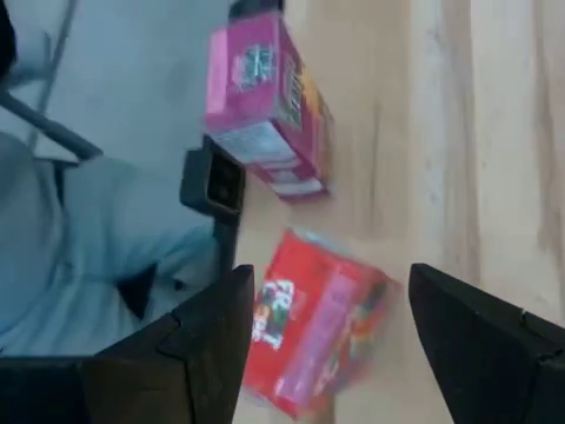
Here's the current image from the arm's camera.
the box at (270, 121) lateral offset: 2.3 centimeters left
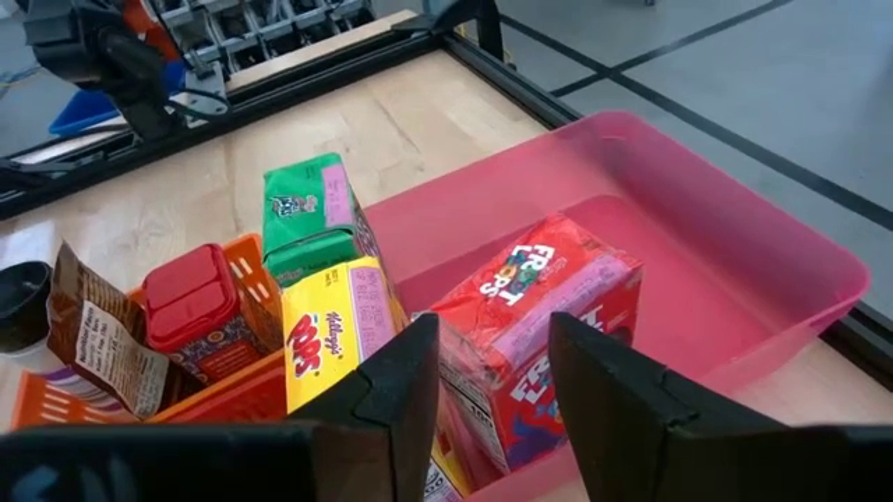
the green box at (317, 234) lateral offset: 6.7 centimeters left
